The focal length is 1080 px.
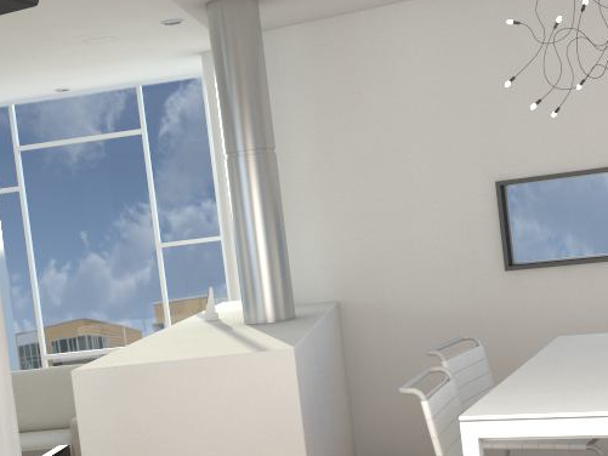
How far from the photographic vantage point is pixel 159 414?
11.4 ft

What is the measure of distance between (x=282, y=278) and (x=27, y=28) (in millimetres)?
2076

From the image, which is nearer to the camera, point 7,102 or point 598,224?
point 598,224

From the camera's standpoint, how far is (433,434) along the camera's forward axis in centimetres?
284

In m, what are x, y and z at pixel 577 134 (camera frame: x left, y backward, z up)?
(-1.18, -4.80, 0.41)

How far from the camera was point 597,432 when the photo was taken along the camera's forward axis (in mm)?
2464

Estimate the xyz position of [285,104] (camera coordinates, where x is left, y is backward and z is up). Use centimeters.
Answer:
(9, -532, 60)

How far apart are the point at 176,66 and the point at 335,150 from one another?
2.42m

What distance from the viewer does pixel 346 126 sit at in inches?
205

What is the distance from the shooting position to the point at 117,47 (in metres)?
6.36

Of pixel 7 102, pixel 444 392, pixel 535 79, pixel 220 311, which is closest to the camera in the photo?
pixel 444 392

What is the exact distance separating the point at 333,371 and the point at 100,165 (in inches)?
157

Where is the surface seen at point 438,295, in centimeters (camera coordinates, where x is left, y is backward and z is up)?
(-63, -507, -32)

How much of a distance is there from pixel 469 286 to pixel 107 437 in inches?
83.2

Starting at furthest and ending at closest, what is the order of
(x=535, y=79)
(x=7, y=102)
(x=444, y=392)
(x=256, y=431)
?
(x=7, y=102) → (x=535, y=79) → (x=256, y=431) → (x=444, y=392)

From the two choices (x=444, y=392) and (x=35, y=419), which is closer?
(x=444, y=392)

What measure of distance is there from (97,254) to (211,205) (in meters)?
0.95

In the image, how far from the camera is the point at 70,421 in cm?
567

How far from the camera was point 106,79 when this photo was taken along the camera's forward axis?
7.47 m

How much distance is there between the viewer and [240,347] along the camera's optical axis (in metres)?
3.63

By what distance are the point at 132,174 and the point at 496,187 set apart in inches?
148

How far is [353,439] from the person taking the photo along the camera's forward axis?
205 inches

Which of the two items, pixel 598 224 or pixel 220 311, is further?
pixel 220 311
